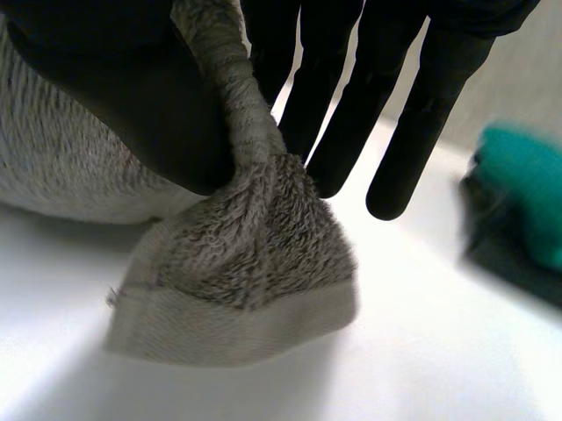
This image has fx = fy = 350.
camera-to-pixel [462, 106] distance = 59.7 centimetres.
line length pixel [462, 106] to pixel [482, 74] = 5.7 centimetres.
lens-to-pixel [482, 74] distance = 56.5 centimetres.
